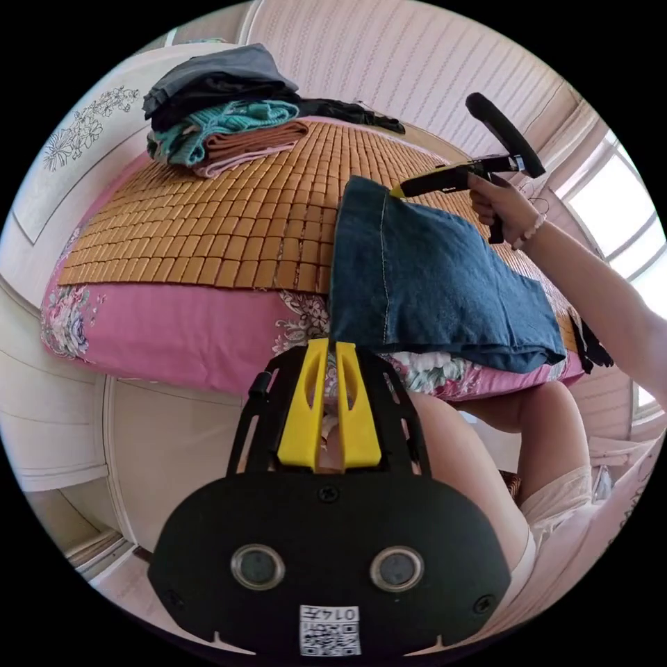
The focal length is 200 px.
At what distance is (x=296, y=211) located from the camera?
0.273 m

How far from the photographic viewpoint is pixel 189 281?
0.671ft

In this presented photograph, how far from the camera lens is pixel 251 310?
216mm

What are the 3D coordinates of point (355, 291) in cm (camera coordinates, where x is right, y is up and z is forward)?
(2.2, 5.3, 20.9)

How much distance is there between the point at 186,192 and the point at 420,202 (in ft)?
1.740

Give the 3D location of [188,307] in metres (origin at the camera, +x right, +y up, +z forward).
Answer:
(-0.180, 0.040, 0.199)

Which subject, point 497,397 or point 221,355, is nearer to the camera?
point 221,355

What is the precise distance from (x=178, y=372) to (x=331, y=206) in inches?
13.69

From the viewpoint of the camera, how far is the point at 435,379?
268 mm

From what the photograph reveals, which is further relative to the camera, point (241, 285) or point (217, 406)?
point (217, 406)

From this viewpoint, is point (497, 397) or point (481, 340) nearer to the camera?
point (481, 340)

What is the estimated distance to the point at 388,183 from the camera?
1.254 ft

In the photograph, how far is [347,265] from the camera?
0.710ft

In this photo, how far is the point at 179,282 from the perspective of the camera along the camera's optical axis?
7.95 inches

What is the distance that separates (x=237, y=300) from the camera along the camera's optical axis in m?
0.216

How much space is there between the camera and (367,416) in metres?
0.075

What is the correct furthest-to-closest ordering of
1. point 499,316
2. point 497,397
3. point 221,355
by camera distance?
point 497,397 > point 499,316 > point 221,355

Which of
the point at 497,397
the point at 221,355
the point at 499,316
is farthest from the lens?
the point at 497,397

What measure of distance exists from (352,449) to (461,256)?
32.9 centimetres

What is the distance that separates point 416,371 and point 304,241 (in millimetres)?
240

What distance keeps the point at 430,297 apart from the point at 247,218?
0.293 m

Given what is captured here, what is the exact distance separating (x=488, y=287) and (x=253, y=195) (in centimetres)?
44.0

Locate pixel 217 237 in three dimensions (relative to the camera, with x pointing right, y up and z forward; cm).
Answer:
(-17.1, 14.9, 23.2)
